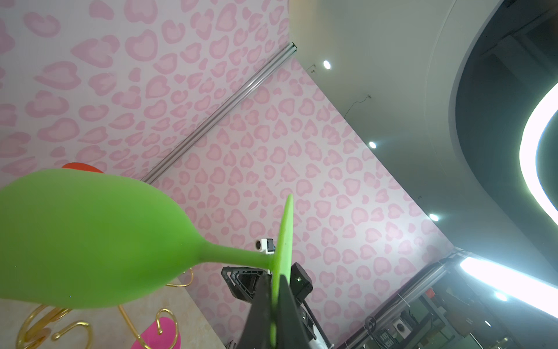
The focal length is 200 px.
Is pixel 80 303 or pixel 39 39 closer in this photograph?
pixel 80 303

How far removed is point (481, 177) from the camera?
1974 millimetres

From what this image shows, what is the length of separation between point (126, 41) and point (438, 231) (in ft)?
3.791

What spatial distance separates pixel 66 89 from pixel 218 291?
0.797 meters

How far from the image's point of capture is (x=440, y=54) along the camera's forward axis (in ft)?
4.746

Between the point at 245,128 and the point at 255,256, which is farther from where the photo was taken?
the point at 245,128

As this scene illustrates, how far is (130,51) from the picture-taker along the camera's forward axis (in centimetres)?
43.1

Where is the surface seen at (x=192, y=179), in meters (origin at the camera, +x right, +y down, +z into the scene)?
(-0.351, 0.022, 0.870)

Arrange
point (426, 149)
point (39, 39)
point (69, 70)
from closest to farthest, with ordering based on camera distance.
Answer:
point (39, 39) < point (69, 70) < point (426, 149)

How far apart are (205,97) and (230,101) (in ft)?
0.444

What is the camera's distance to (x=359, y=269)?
2.653ft

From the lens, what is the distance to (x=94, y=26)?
0.356 metres

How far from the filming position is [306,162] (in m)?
0.845

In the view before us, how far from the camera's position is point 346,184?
2.732ft

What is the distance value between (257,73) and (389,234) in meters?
0.840

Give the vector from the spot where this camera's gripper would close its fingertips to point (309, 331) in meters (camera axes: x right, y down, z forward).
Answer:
(0.094, 0.308, 0.382)

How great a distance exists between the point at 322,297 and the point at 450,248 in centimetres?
54.1

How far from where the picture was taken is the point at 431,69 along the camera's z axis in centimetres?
157.1

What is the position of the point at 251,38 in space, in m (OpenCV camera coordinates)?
(-0.066, -0.430, 0.660)

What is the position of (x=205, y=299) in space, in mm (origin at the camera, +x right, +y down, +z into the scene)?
(-282, 504, 842)

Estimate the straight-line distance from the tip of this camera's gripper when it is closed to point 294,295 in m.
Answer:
0.467

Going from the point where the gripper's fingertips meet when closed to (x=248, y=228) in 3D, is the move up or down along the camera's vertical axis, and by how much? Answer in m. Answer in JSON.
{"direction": "down", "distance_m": 0.168}

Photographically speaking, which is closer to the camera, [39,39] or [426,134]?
[39,39]

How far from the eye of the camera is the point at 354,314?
0.798 meters

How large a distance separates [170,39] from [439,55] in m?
1.873

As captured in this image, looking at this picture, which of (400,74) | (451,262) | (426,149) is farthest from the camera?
(426,149)

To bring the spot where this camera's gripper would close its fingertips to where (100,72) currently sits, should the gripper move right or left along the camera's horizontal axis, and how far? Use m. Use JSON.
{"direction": "left", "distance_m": 0.366}
